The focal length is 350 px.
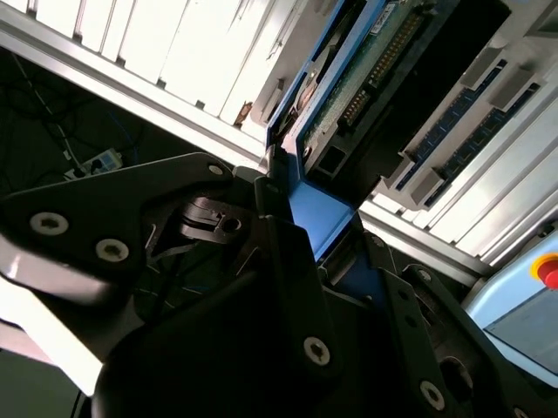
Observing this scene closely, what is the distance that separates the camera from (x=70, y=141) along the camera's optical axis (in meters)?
1.235

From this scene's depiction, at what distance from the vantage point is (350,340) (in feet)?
0.264

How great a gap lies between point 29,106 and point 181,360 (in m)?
1.449

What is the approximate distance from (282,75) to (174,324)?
0.281 meters

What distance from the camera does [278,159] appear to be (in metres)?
0.149

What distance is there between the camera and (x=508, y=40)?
0.939ft

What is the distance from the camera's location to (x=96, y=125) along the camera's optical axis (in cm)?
120.6

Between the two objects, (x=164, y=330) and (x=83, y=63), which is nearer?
(x=164, y=330)

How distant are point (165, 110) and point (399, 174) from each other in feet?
0.772

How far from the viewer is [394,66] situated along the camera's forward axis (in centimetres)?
11.0

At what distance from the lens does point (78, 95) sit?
1.157m

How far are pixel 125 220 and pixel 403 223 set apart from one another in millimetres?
360

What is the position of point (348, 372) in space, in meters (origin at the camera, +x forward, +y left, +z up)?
(0.072, -0.015, -0.035)

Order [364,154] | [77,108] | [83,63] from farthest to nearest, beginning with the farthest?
[77,108]
[83,63]
[364,154]

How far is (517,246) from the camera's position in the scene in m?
0.397

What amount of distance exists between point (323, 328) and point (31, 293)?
0.183 feet

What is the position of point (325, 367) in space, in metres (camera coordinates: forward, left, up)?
(0.062, -0.009, -0.029)

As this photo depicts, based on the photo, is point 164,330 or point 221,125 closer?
point 164,330

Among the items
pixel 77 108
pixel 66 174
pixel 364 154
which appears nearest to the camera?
pixel 364 154

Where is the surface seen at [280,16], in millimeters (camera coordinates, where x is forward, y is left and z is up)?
(291, -2, 162)

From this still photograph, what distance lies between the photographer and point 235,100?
32.8 centimetres

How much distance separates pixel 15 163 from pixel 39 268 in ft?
5.077

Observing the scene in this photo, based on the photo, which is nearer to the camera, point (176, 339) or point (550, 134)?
point (176, 339)
